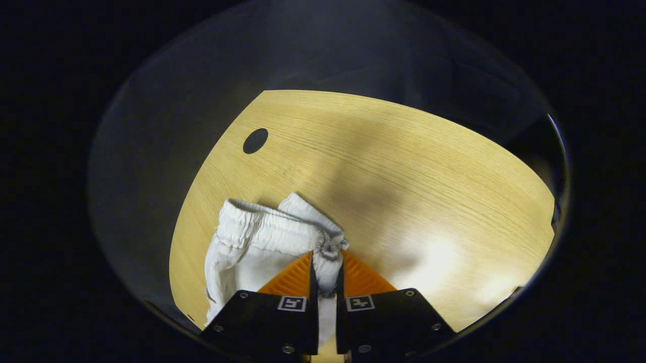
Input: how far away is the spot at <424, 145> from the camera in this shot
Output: 5.7 inches
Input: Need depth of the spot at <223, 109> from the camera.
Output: 12.7 inches
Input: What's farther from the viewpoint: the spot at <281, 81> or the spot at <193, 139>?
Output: the spot at <281, 81>
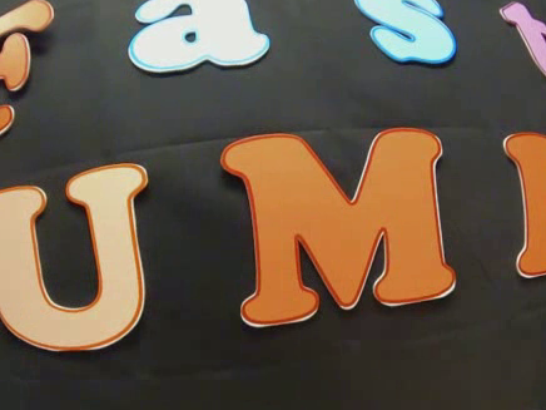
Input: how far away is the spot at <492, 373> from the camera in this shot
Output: 24.0 inches
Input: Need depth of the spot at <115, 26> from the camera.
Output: 25.4 inches
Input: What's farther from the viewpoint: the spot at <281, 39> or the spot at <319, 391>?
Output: the spot at <281, 39>
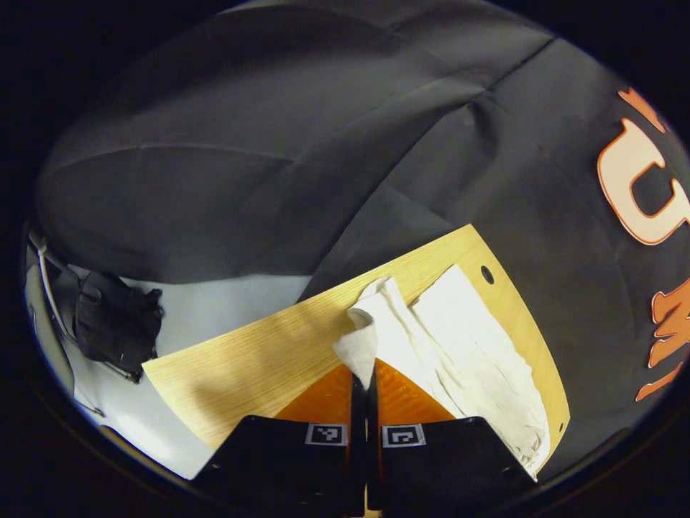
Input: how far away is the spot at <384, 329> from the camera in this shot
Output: 10.0 inches
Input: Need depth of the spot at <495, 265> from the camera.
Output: 22.3 inches
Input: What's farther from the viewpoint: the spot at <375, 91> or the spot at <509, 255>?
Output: the spot at <509, 255>
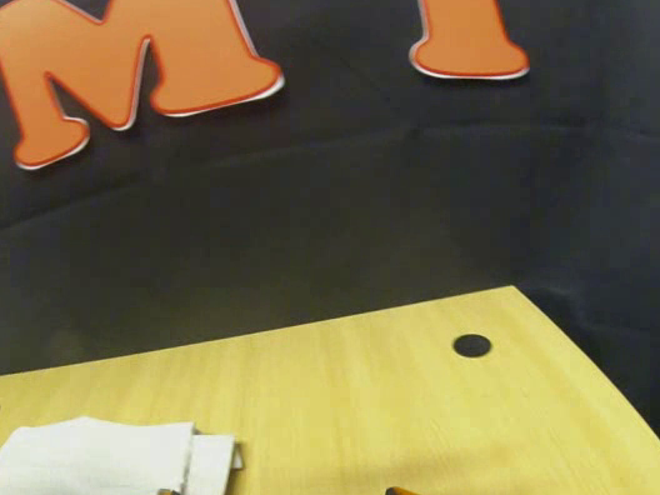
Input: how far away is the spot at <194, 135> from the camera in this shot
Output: 18.7 inches
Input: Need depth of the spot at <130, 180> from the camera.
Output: 19.3 inches
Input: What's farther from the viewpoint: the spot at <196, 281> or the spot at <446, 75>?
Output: the spot at <196, 281>
